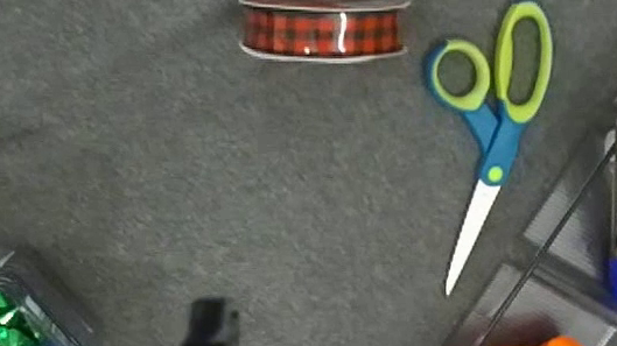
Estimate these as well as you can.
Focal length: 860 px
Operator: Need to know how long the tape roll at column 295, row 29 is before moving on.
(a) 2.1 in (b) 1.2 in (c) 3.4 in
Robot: c
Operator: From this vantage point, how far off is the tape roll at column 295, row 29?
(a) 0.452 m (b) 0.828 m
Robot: a
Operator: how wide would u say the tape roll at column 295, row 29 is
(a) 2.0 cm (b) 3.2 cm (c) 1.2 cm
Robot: b
